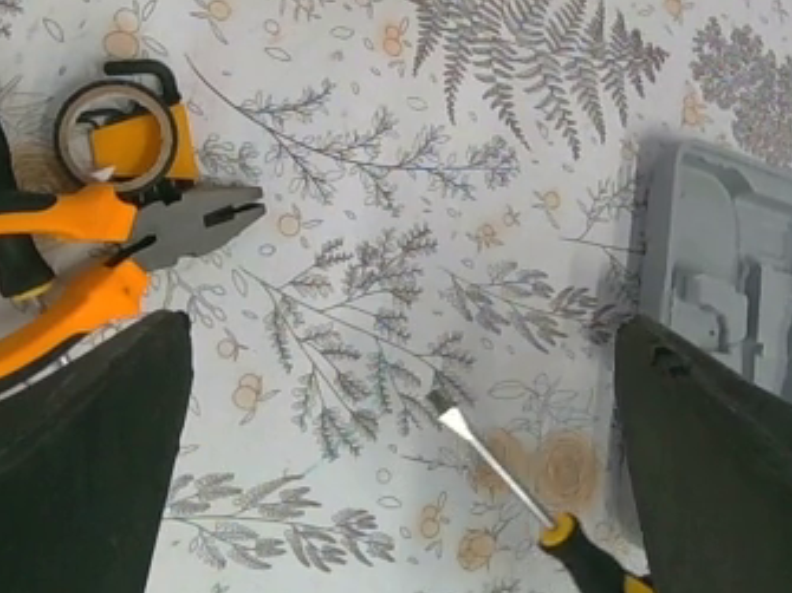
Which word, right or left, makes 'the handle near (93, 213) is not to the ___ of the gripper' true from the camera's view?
right
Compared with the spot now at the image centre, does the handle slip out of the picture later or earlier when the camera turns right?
earlier
